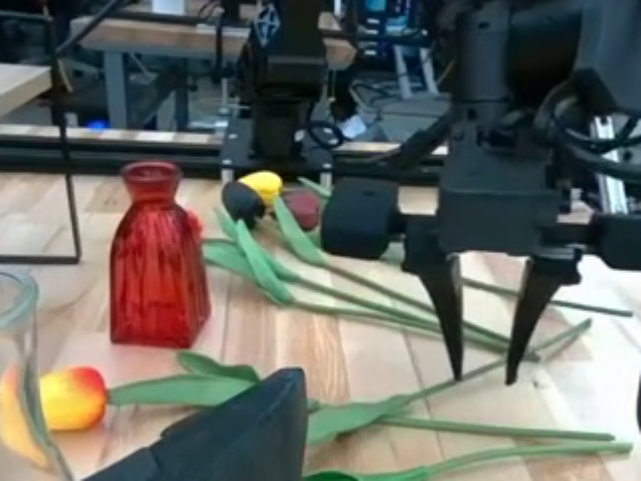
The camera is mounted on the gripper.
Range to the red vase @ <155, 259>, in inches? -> 15.9 inches
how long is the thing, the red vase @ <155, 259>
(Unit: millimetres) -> 119 millimetres
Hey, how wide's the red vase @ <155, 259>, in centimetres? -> 5.4 centimetres
